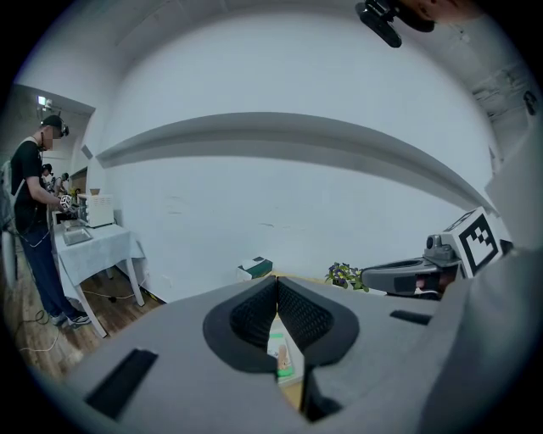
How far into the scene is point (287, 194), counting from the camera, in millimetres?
618 mm.

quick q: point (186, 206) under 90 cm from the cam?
Yes.

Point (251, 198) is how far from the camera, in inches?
25 in.

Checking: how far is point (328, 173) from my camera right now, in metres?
0.59 m.

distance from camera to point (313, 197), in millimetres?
606 mm.

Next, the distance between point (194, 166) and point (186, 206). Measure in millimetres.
243 mm.

